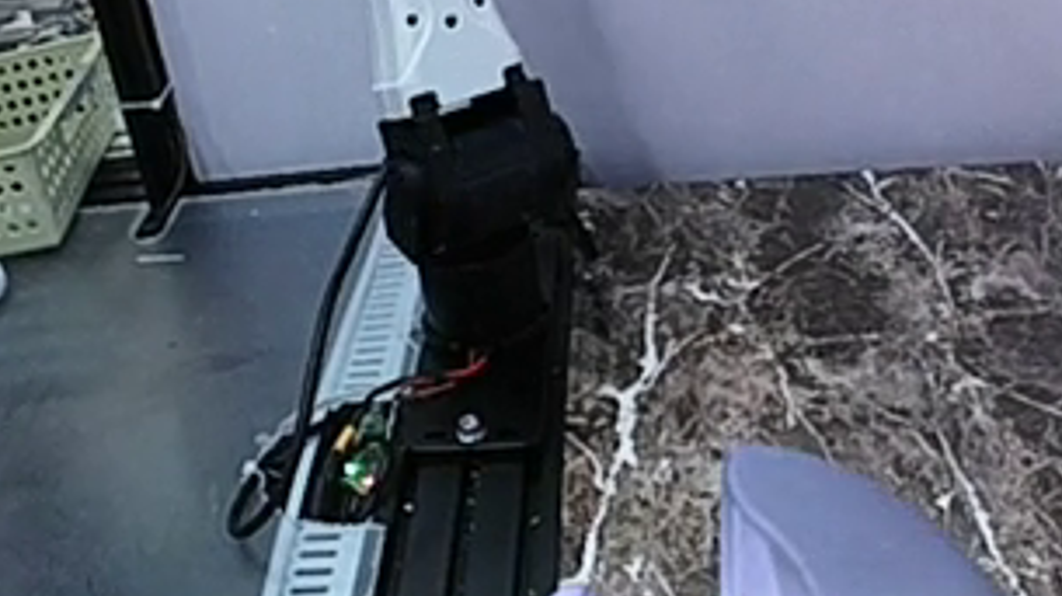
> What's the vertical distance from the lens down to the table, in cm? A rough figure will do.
Approximately 38 cm.
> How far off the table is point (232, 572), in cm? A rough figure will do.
Approximately 0 cm.
